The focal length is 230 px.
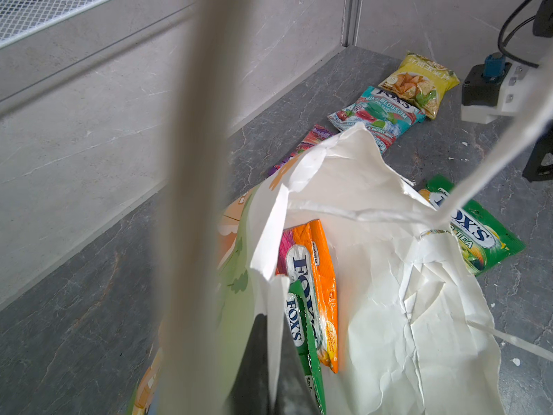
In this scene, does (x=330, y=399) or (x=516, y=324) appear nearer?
(x=330, y=399)

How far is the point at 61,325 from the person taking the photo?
356 millimetres

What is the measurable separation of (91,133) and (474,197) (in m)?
0.63

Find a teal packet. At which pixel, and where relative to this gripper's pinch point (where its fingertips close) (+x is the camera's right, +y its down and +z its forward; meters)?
(376, 115), offset (0.199, -0.217, 0.359)

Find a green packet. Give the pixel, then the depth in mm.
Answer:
(301, 334), 211 mm

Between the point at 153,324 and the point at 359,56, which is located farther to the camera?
the point at 359,56

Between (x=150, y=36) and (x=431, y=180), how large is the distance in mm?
502

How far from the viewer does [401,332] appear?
0.23 metres

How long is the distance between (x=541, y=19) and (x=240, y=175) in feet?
1.31

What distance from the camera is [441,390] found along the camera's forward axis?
8.77 inches

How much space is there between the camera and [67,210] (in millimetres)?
397

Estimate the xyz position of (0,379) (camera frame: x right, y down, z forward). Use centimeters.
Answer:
(-38.8, 22.6, 32.9)

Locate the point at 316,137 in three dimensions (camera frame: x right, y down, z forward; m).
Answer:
(0.078, -0.130, 0.454)

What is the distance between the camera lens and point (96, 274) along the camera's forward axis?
0.39 m

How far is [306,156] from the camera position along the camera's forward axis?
12.2 cm

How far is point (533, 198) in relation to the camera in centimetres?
37.0

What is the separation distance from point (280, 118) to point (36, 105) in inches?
16.23

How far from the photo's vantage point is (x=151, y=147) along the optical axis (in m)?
0.44

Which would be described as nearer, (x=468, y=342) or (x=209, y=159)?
(x=468, y=342)

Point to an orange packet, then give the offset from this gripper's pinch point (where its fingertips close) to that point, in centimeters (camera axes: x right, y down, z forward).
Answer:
(320, 280), offset (4.5, 1.8, 13.0)
